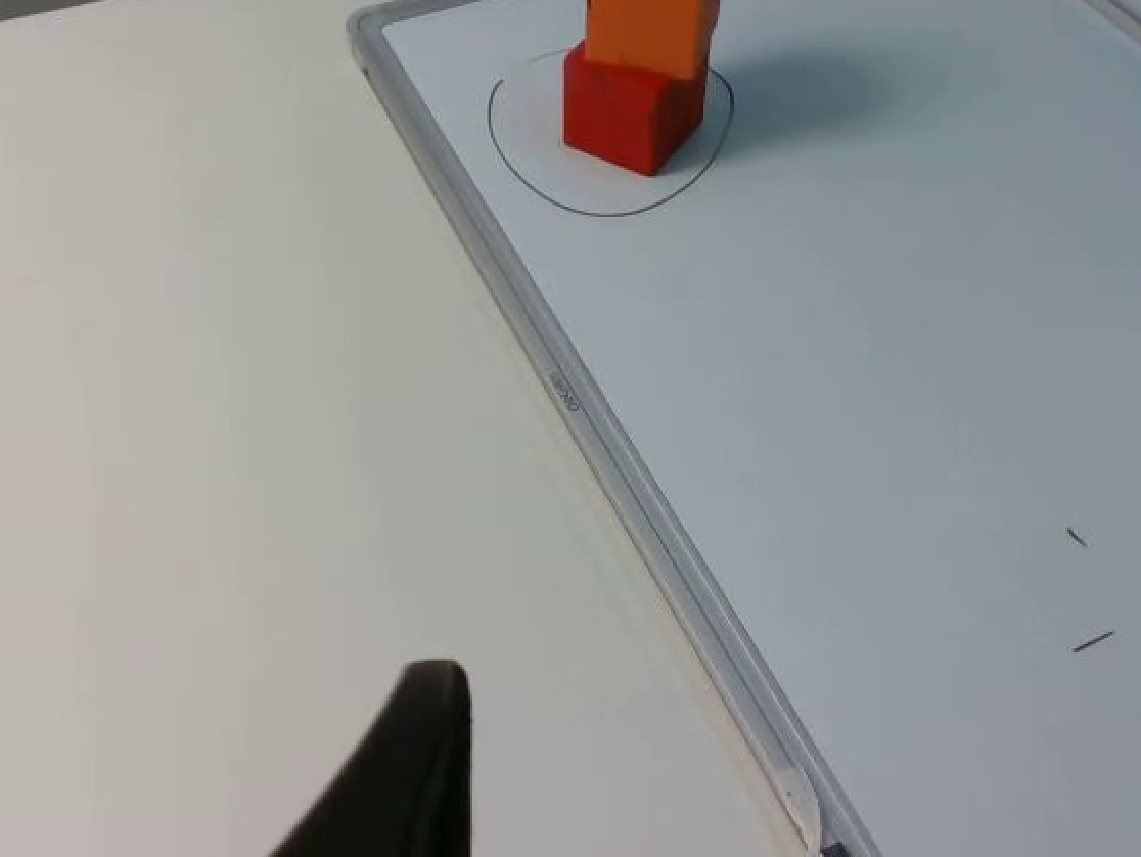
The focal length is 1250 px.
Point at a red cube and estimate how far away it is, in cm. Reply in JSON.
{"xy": [630, 115], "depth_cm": 57.2}
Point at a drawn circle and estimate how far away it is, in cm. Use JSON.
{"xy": [579, 183], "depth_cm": 59.3}
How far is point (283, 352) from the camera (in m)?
0.531
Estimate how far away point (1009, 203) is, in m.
0.579
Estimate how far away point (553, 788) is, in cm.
40.4
